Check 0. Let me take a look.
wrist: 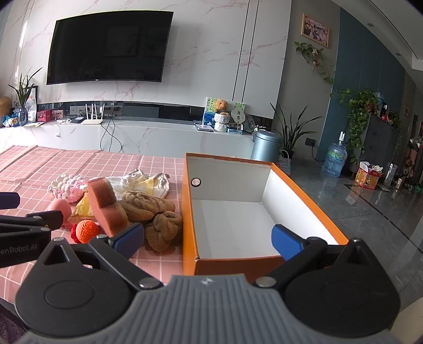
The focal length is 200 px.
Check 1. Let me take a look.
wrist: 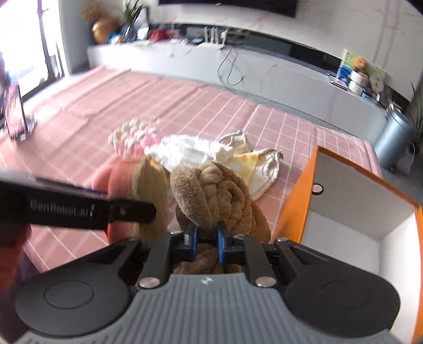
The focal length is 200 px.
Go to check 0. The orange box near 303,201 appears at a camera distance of 33.8 centimeters.
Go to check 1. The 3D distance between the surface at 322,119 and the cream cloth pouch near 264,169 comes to 130.2 centimeters.
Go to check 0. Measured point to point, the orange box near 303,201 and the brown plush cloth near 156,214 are 27.0 centimeters apart.
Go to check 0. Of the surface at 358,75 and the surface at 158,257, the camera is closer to the surface at 158,257.
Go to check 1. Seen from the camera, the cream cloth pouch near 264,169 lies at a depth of 37.0 centimeters.
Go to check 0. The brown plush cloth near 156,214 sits 33.4 centimeters from the camera.
